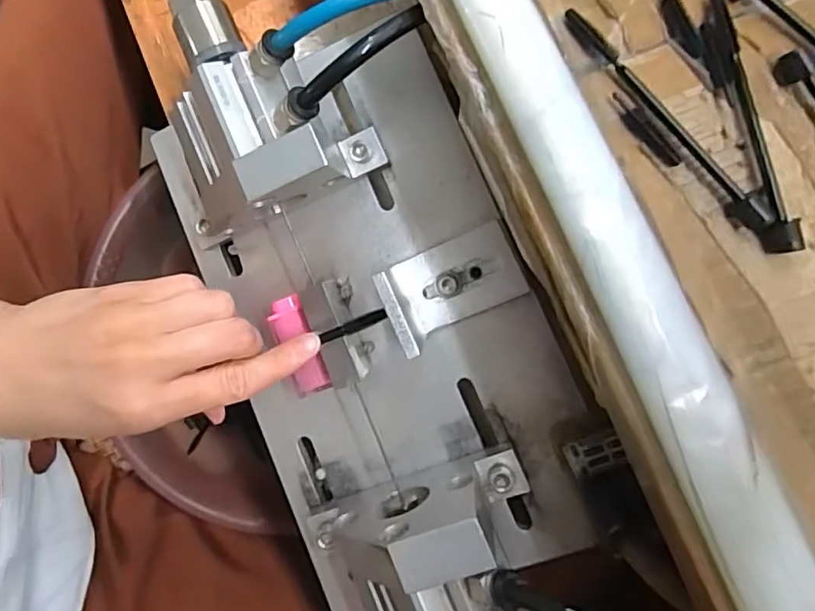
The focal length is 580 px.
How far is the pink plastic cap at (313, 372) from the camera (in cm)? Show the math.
Endpoints: (279, 299), (316, 392)
True span ≈ 4.9 cm
Apparent span = √((316 - 279)² + (392 - 299)²) = 100 px
Distance = focal length × true span / apparent span = 580 × 4.9 / 100 = 28.4 cm
